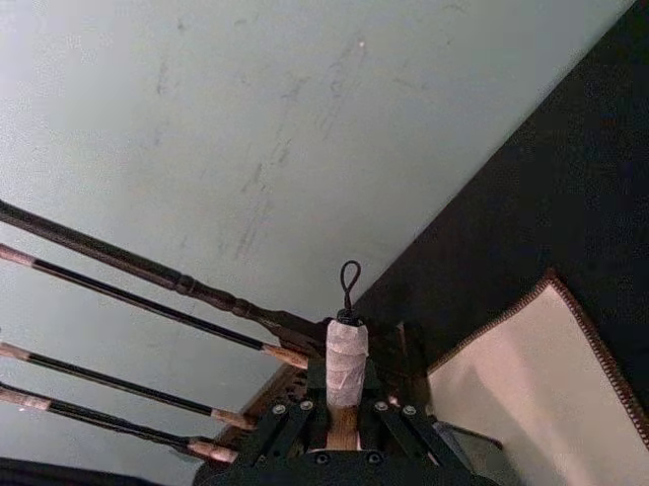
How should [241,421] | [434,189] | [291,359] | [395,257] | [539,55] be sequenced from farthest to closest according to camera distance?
[395,257] → [434,189] → [241,421] → [539,55] → [291,359]

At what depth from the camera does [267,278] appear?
49.0cm

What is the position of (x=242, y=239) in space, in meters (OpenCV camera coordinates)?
(-0.089, -0.004, 0.449)

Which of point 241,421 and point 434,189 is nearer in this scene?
point 241,421

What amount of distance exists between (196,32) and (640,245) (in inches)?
13.04

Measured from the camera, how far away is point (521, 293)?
0.271 meters

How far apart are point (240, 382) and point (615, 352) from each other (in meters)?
0.556

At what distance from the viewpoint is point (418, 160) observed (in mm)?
377

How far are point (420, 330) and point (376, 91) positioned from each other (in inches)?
8.35

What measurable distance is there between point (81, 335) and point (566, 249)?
621mm

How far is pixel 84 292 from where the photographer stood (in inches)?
20.35

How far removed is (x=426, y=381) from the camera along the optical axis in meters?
0.316

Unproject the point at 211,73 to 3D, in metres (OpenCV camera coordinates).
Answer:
(-0.092, -0.142, 0.330)

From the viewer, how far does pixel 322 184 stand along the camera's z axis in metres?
0.399

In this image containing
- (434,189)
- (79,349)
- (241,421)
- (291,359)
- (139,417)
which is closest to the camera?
(291,359)

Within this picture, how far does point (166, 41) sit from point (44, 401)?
34.0 cm

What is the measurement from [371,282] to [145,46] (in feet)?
1.097

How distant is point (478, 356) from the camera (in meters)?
0.279

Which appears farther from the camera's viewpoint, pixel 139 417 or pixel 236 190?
pixel 139 417

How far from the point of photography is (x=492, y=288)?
29.9cm

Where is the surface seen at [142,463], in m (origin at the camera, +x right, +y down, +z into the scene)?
(-0.407, 0.499, 0.895)

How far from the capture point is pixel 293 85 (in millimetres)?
335

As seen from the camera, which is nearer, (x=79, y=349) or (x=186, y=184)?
(x=186, y=184)
